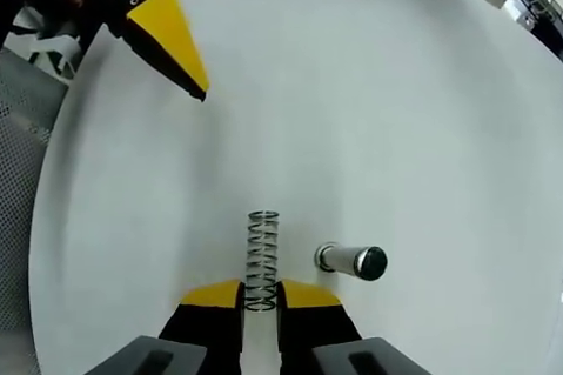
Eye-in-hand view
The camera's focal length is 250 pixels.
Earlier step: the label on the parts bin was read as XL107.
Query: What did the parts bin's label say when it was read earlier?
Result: The label on the parts bin read XL107.
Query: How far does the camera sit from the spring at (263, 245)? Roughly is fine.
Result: 13 cm
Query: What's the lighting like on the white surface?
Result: Fairly dim, with soft shadows
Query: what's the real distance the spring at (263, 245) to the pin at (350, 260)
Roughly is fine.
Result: 5 cm
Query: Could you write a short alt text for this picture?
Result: A gripper with yellow-and-black fingers holds a coil spring near a small metal cylinder on a white surface.
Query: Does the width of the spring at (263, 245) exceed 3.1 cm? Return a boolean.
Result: False
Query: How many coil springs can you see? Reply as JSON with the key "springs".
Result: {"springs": 1}
